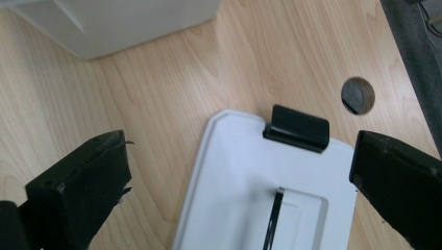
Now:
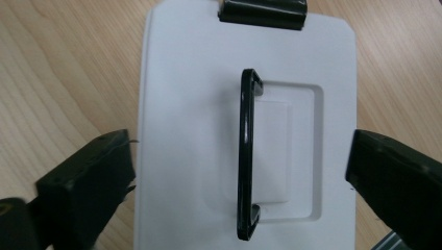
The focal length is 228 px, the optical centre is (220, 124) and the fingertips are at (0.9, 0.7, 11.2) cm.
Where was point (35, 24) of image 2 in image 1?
[125, 107]
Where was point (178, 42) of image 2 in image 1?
[230, 149]
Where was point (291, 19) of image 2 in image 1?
[316, 145]
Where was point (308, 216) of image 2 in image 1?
out of view
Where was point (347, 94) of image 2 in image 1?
[347, 208]
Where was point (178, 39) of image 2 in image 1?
[230, 147]
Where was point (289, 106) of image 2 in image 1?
[300, 210]
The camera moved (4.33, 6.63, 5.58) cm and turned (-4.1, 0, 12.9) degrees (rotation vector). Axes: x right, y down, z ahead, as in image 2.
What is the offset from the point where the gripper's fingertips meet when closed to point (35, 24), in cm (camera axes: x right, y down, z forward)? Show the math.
Match in image 1: (125, 107)
Lens distortion: small
Corrected for the turn = (125, 107) rotated by (4.1, 0, -12.9) degrees = (121, 112)
Disparity in y = 112 − 24 = 88 px
Pixels from centre = 112 − 124 = -12 px
Depth = (focal length × move down − pixels from centre × move ahead) ÷ disparity = (228 × 6.63 − (-12) × 5.58) ÷ 88 = (1511.64 − (-66.96)) ÷ 88 = 1578.6 ÷ 88 = 17.9 cm
Right of the camera ≈ -14.7 cm
Down from the camera ≈ -8.0 cm
From the fingertips = (right, down, depth) − fingertips = (-14.7, -8.0, 17.9) − (0.9, 0.7, 11.2) = (-15.6, -8.7, 6.7) cm
Between the fingers? no
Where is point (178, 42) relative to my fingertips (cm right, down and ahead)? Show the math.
Match in image 1: (230, 149)
Lens distortion: small
Corrected for the turn = (230, 149) rotated by (4.1, 0, -12.9) degrees = (233, 130)
Disparity in y = 130 − 42 = 88 px
Pixels from centre = 130 − 124 = 6 px
Depth = (focal length × move down − pixels from centre × move ahead) ÷ disparity = (228 × 6.63 − 6 × 5.58) ÷ 88 = (1511.64 − 33.48) ÷ 88 = 1478.16 ÷ 88 = 16.8 cm
Right of the camera = (x − centre x) × depth ÷ focal length = (178 − 220) × 16.8 ÷ 228 = -3.1 cm
Down from the camera = (y − centre y) × depth ÷ focal length = (42 − 124) × 16.8 ÷ 228 = -6.0 cm
From the fingertips = (right, down, depth) − fingertips = (-3.1, -6.0, 16.8) − (0.9, 0.7, 11.2) = (-4.0, -6.7, 5.6) cm
Between the fingers? no
